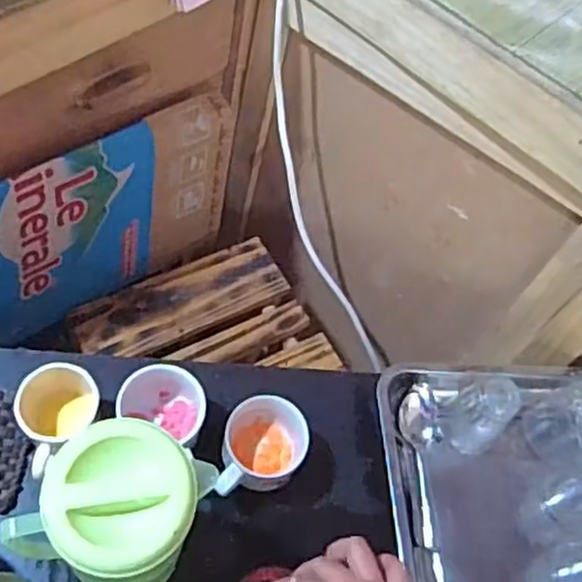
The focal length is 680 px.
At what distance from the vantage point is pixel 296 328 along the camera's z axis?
3.126 ft

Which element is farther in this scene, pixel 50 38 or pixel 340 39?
pixel 340 39

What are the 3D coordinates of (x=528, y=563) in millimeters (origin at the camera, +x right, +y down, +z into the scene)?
(253, 292, 780)

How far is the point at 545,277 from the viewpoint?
0.828m

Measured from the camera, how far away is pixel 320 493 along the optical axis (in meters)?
0.725

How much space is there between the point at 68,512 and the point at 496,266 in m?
0.605

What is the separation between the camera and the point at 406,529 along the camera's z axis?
0.688 m

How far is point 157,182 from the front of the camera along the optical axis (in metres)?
0.874

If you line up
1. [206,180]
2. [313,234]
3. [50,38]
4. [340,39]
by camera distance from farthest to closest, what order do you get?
[313,234], [206,180], [340,39], [50,38]

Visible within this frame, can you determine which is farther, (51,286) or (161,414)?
(51,286)

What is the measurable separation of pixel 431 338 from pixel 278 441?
39.0 centimetres

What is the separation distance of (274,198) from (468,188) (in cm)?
38.8

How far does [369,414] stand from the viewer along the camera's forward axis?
0.772 metres

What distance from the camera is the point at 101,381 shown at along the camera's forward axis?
670 millimetres

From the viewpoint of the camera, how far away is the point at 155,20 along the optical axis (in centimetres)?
74.3

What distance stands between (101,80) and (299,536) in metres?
0.540

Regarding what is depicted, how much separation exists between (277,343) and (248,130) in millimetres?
337

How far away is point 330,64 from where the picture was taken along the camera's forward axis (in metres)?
0.875

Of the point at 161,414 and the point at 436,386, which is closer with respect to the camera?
the point at 161,414

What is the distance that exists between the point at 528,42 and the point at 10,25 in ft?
1.677

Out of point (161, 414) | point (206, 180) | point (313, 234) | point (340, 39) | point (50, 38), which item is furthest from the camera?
point (313, 234)

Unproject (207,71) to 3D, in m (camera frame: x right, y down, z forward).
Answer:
(-0.116, -0.301, 0.912)

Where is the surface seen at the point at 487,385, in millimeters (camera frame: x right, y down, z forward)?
(197, 94, 717)
